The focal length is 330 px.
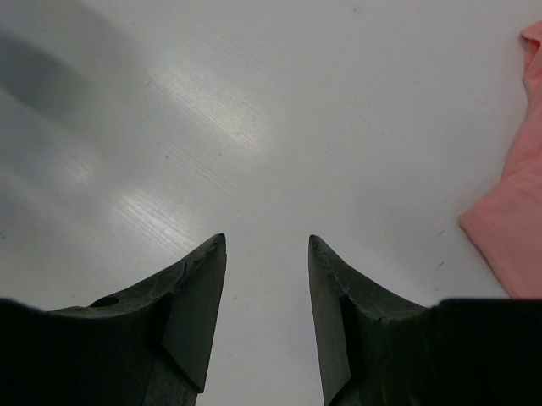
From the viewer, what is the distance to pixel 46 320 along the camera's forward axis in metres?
0.04

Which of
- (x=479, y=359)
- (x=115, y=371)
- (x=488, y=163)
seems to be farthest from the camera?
(x=488, y=163)

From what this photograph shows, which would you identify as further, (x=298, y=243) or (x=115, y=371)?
(x=298, y=243)

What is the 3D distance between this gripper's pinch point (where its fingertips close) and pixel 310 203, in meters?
0.24

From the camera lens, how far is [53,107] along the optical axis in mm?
396

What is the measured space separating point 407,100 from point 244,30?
0.21m

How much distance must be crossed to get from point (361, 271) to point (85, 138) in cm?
36.3

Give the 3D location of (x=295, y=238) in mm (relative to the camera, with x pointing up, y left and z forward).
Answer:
(-43, -21, 388)

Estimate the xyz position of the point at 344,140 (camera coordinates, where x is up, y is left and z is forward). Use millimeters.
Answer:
(70, -77, 386)

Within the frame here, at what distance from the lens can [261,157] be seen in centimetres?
38.9

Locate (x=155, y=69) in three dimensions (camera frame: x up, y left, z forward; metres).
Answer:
(0.156, 0.145, 0.392)

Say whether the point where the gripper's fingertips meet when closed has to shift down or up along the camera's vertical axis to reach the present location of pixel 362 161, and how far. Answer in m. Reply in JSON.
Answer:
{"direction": "up", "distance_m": 0.065}

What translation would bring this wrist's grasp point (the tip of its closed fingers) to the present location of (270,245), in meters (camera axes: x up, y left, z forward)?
(-0.033, 0.003, 0.240)

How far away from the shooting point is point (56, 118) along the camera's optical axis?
0.40 m

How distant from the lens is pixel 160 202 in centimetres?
39.3

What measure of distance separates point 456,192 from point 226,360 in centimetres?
33.4

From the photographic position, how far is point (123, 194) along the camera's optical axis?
39.4 cm

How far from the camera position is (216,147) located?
0.39 meters

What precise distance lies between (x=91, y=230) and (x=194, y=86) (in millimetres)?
211

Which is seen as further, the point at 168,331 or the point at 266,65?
the point at 266,65

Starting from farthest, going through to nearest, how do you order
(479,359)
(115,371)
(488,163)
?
(488,163)
(115,371)
(479,359)

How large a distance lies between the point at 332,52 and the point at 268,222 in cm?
21.3

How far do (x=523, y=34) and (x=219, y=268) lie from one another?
1.449 feet

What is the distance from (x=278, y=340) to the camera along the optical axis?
0.39 m

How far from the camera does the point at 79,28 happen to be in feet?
1.29

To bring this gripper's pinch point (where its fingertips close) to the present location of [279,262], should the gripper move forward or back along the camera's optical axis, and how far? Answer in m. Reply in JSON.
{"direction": "forward", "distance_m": 0.239}
